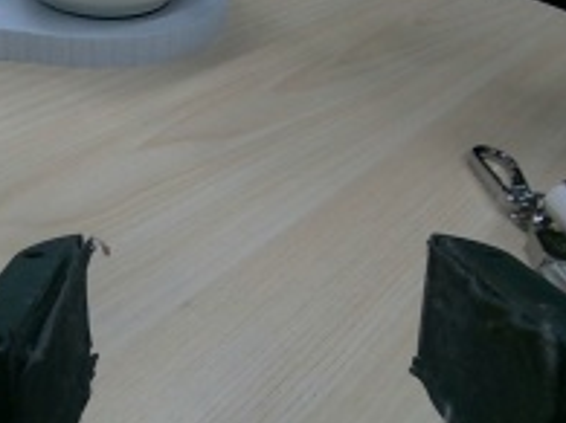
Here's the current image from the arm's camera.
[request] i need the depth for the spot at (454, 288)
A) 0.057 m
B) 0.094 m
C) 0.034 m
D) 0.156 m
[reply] B)
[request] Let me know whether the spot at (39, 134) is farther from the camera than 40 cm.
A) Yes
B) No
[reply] B)
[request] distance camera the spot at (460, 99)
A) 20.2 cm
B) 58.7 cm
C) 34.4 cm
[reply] C)
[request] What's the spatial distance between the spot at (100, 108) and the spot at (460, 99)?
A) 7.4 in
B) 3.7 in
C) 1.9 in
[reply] A)
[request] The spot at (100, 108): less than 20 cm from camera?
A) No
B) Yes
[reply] A)
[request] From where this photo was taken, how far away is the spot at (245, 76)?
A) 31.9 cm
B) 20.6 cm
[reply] A)
